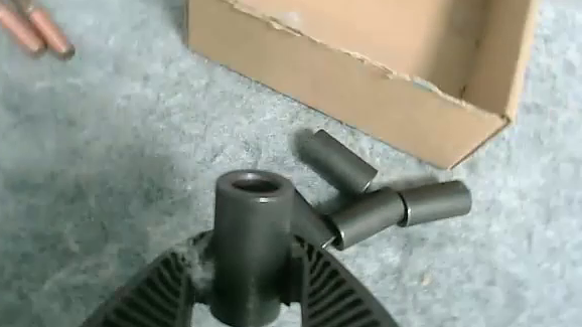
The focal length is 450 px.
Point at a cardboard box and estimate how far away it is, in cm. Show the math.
Location: (340, 87)
Opposite edges: (187, 42), (530, 42)
Size in the image = 530 − 187 = 343 px
True size ≈ 16.6 cm
Distance = focal length × true size / size in the image = 450 × 16.6 / 343 = 21.8 cm
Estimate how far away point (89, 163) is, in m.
0.20
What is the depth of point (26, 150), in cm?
20.3
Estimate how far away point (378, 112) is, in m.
0.21
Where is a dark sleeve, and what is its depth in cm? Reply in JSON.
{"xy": [251, 217], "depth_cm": 10.0}
